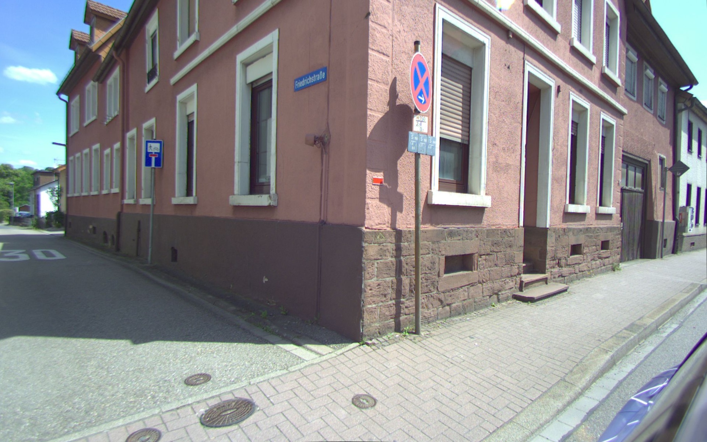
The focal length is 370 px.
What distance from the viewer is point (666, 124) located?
44.4 ft

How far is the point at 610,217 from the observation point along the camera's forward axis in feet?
29.9

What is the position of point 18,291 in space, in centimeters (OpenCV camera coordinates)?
(-497, 108, 550)

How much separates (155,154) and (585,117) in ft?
32.2

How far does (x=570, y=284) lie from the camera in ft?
23.1

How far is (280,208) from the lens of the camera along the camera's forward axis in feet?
16.1

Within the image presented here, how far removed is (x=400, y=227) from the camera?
401 cm

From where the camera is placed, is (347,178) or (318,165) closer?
(347,178)

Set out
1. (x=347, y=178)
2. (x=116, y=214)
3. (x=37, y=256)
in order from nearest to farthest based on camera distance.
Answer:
(x=347, y=178), (x=37, y=256), (x=116, y=214)

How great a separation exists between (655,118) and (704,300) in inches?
322

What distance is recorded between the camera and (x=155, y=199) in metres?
9.28

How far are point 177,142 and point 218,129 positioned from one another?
2.14 metres

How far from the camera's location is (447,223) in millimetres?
4637

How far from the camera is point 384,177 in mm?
3855

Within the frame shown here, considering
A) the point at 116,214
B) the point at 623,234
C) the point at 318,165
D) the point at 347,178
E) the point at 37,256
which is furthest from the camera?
the point at 116,214

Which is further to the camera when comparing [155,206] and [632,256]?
[632,256]

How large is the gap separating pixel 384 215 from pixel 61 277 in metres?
6.54

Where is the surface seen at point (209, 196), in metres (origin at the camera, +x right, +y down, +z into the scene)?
(-2.53, -0.36, 6.66)

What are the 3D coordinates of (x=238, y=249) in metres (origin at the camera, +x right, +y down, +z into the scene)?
(-1.72, 0.49, 5.69)

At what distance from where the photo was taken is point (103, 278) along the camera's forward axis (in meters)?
6.83

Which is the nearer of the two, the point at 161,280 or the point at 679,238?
the point at 161,280

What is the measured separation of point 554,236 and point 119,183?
493 inches

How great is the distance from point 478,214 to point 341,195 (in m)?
2.19
